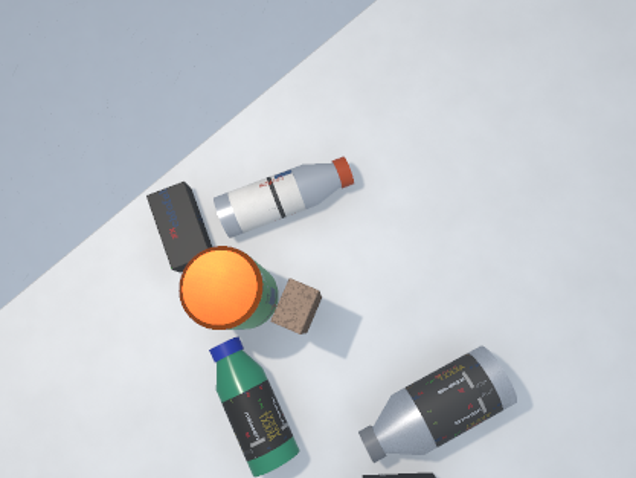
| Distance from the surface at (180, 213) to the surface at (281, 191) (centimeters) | 10.3 |
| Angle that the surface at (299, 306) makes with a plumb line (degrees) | 89 |
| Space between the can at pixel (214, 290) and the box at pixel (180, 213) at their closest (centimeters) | 1.7 |
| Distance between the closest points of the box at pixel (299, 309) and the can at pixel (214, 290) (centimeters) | 1.2 |
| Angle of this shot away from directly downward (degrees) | 10 |
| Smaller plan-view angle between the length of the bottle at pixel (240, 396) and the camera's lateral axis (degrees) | 64 |
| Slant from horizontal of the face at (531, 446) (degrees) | 0 |
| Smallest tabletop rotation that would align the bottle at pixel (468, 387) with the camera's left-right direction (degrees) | 27 |
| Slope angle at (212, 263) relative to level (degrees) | 0 |
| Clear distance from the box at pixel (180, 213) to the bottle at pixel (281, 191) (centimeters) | 2.2 |
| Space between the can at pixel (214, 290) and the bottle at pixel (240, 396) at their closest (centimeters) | 0.6 |
